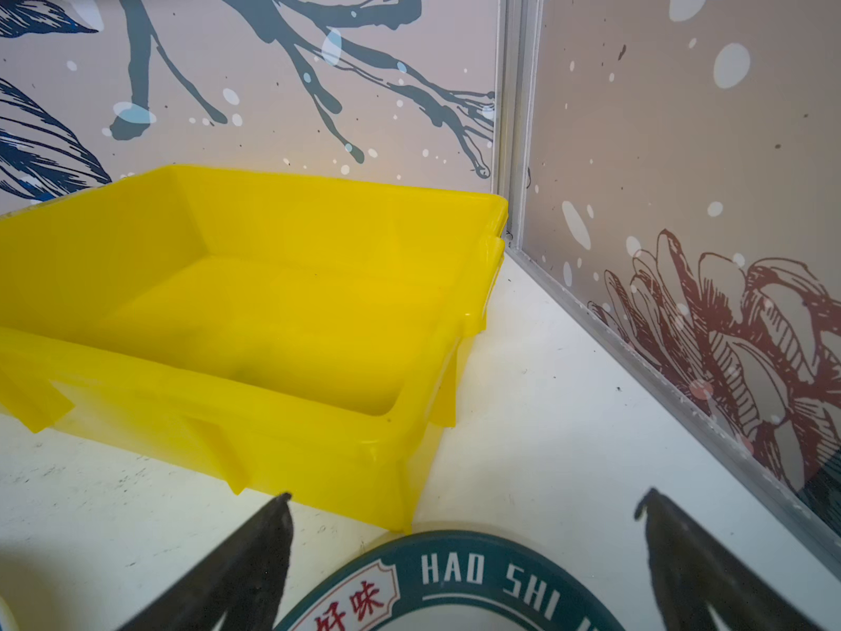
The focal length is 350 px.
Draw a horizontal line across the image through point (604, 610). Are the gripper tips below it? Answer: No
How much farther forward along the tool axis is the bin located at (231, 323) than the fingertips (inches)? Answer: Roughly 8 inches
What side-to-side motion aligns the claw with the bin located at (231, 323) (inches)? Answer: Left 8 inches
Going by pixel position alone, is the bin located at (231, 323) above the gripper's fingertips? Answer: Yes
